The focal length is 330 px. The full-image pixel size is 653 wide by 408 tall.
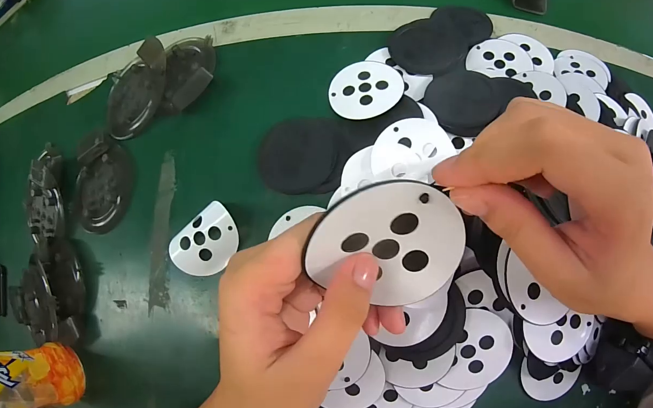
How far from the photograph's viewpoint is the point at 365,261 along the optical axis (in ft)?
0.409

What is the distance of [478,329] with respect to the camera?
0.191 meters

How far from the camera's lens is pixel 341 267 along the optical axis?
0.402 ft

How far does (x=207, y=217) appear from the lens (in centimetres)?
24.3

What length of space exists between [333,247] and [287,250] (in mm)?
17

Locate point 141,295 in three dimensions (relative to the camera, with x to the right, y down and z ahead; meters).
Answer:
(-0.167, 0.077, 0.253)

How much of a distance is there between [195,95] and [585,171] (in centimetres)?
29.1

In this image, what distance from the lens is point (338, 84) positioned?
27.0cm

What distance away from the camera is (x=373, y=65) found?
0.881 ft

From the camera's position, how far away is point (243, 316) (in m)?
0.112

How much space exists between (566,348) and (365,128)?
0.225 metres

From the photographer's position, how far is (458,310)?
18.8cm

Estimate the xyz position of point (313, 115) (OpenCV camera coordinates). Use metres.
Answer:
(-0.012, -0.073, 0.268)

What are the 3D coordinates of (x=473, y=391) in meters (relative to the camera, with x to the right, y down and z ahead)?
(0.104, 0.139, 0.198)

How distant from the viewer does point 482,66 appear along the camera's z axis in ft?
0.841
